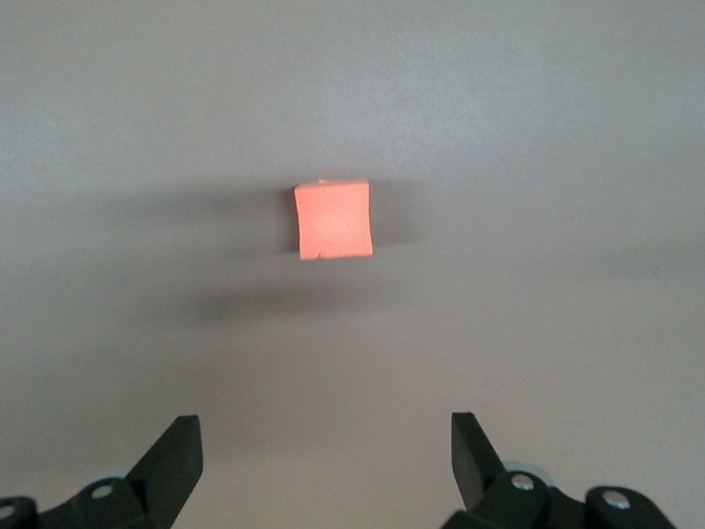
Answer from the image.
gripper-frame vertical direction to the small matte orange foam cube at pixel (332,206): up
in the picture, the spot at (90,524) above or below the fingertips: below
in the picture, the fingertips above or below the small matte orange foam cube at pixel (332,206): below
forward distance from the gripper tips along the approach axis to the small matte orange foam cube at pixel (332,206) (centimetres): 20.9
